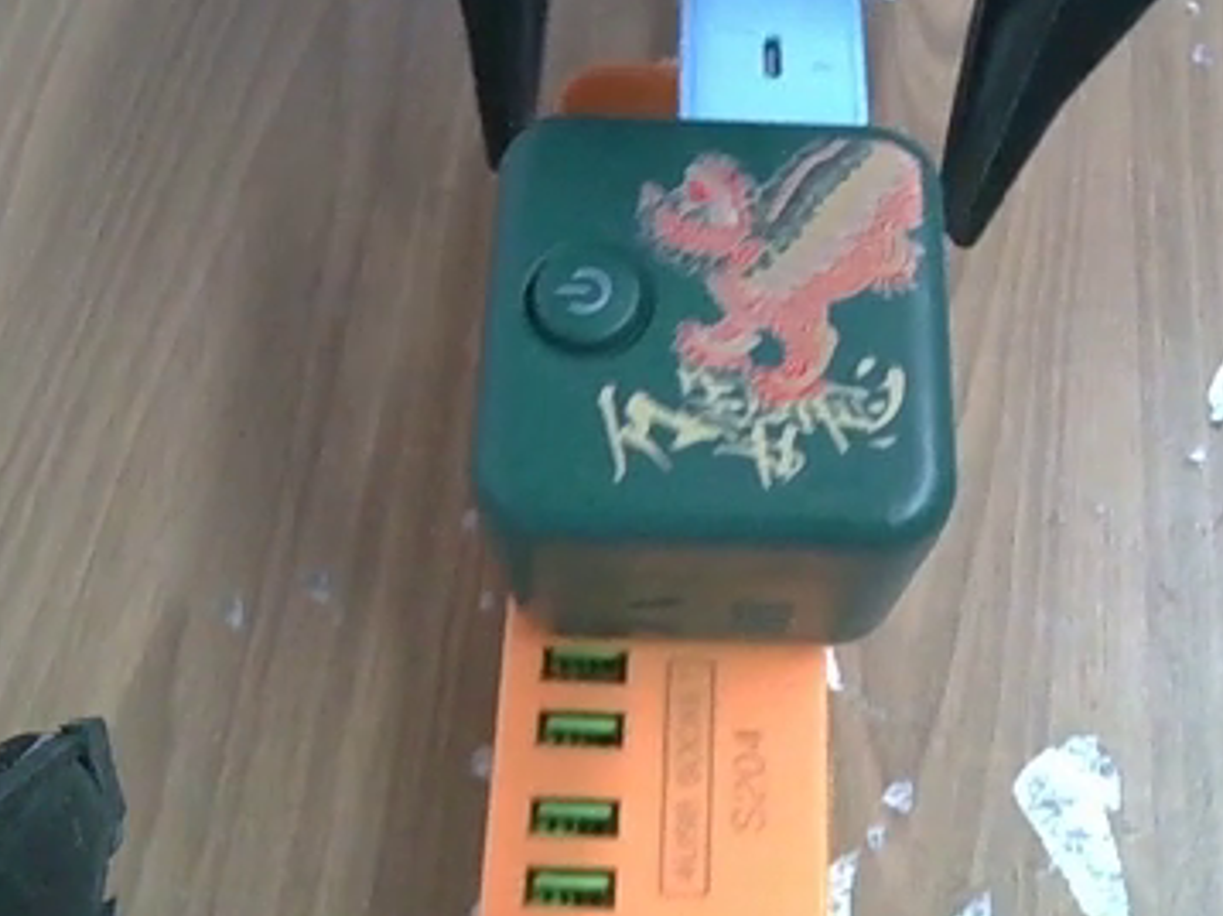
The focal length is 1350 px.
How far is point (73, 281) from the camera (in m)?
0.26
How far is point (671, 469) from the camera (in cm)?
15.1
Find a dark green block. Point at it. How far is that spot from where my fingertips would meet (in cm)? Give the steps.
Where the fingertips would meet: at (736, 813), depth ~ 9.5 cm
Dark green block: at (712, 435), depth ~ 15.2 cm
Ahead = object depth - fingertip depth = 15.2 - 9.5 = 5.7 cm
Right of the fingertips ~ -0.2 cm
Down from the fingertips ~ -2.2 cm
Total distance = sqrt(ahead**2 + right**2 + down**2) = sqrt(5.7**2 + (-0.2)**2 + (-2.2)**2) = 6.1 cm
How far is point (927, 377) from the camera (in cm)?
15.7
